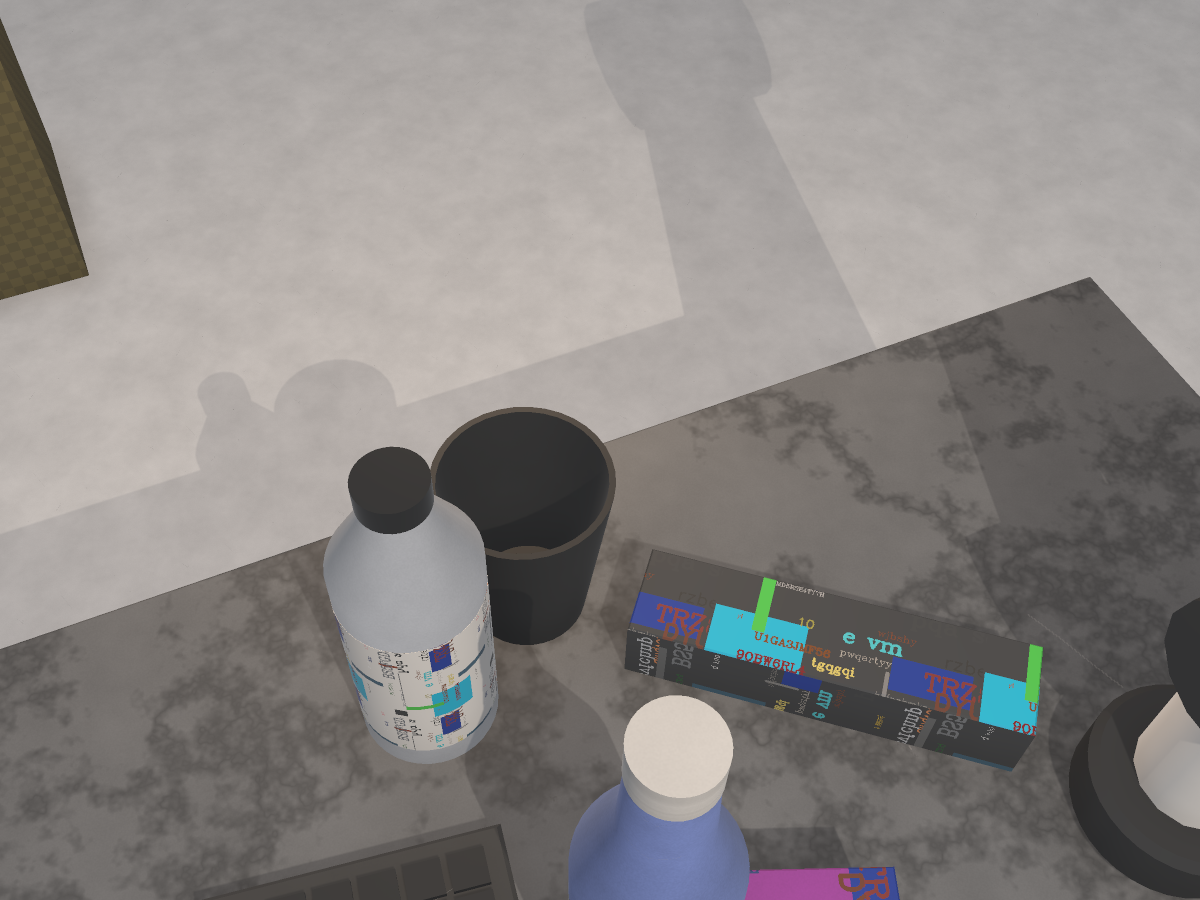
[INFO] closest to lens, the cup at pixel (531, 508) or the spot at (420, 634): The spot at (420, 634)
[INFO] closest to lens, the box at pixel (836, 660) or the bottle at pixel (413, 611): The bottle
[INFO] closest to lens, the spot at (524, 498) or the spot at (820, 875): The spot at (820, 875)
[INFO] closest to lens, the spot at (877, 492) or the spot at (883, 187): The spot at (877, 492)
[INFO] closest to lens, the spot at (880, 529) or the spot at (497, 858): The spot at (497, 858)
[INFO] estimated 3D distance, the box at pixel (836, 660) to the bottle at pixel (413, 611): 203 millimetres
